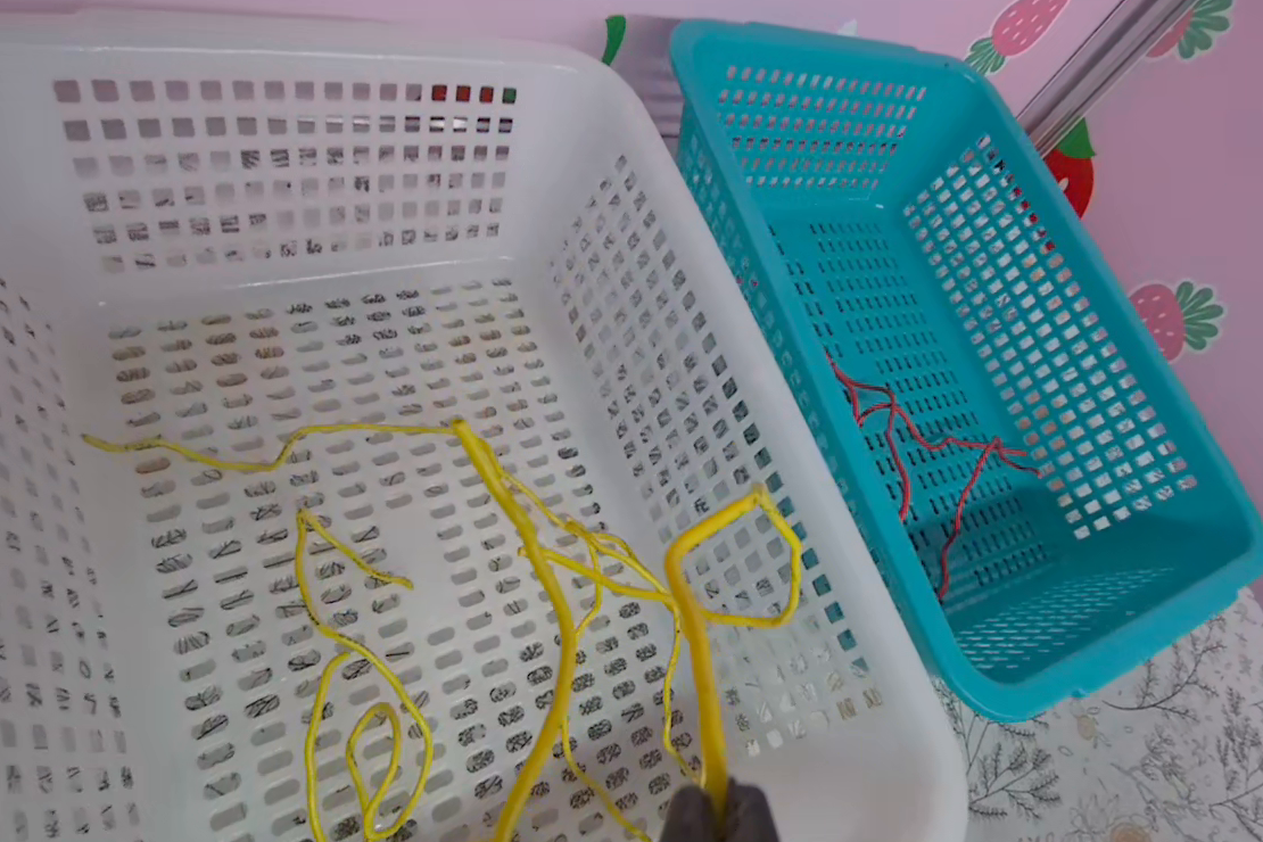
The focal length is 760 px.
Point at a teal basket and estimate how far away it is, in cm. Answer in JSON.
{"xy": [916, 263], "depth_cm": 56.2}
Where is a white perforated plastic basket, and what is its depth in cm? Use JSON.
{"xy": [217, 234], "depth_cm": 31.6}
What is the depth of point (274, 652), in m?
0.279
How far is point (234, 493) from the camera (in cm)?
29.7
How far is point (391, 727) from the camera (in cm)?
28.4
